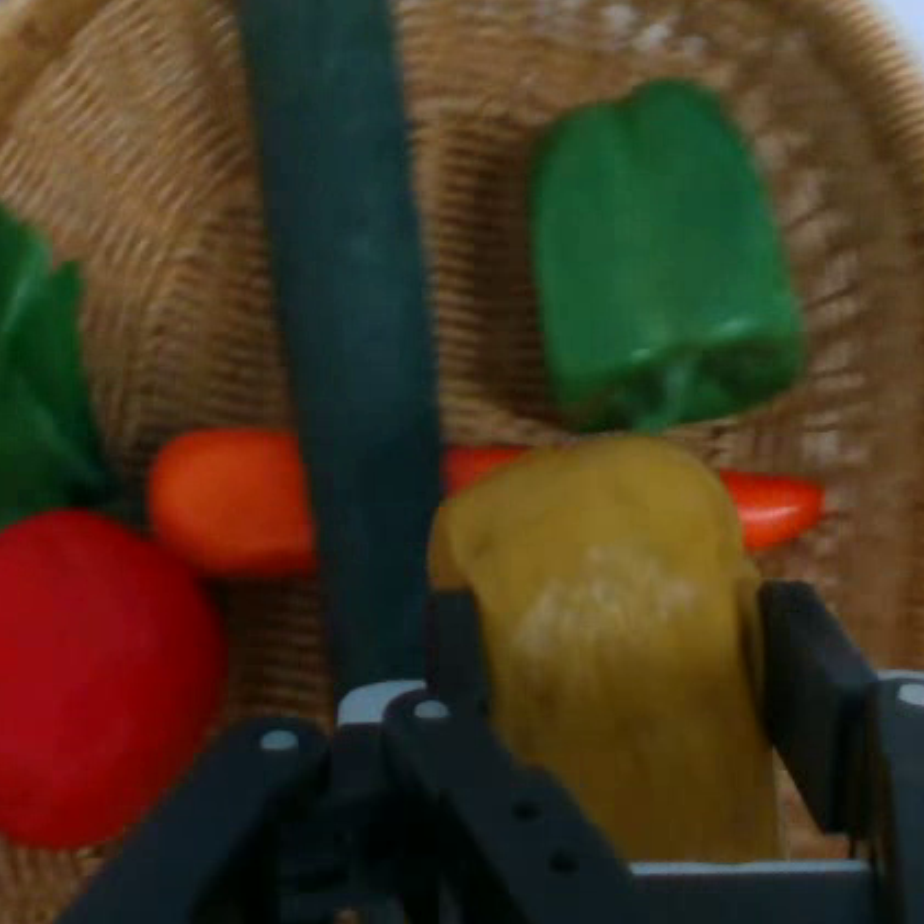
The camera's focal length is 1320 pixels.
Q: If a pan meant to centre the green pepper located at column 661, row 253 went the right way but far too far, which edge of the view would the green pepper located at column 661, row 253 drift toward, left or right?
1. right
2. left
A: 2.
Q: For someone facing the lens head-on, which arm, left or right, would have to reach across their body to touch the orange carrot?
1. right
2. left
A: 2.
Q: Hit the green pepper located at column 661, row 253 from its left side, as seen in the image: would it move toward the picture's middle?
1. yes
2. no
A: 2.
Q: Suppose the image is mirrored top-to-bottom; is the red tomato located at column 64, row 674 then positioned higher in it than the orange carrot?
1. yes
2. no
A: 1.
